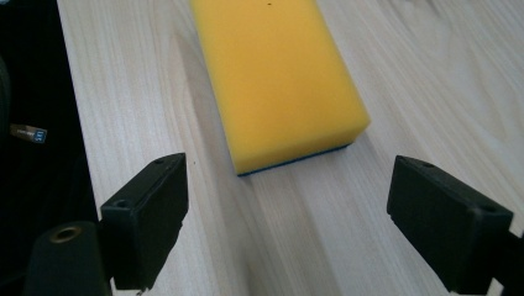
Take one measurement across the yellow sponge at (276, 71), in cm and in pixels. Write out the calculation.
Physical span ≈ 6.7 cm
Endpoints: (214, 88), (339, 55)
Span in pixels = √((339 − 214)² + (88 − 55)²) = 129 px
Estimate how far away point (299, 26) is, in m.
0.143
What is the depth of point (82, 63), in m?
0.171
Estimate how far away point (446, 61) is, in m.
0.179
